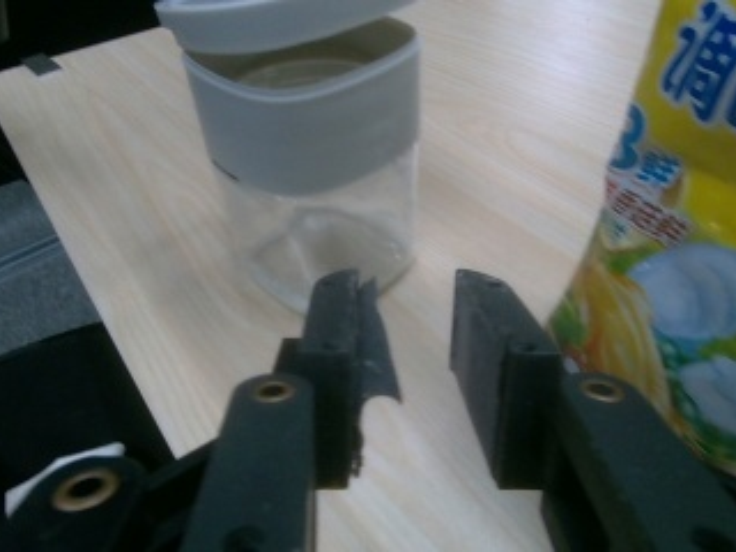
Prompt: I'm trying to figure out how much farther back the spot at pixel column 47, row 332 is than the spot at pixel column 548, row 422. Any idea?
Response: approximately 86.0cm

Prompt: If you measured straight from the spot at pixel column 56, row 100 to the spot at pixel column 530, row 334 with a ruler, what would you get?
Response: approximately 43.8cm

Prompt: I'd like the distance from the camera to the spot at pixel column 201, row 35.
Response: approximately 15.5cm

